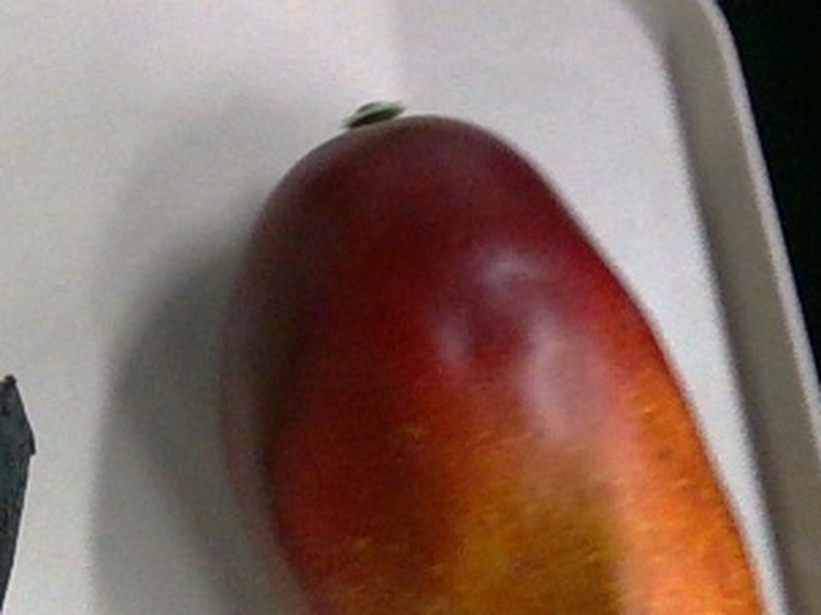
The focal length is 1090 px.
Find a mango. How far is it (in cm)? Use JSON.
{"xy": [489, 453], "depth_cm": 12.6}
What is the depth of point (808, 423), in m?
0.184
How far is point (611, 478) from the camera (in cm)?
12.8
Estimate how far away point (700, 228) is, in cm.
20.4
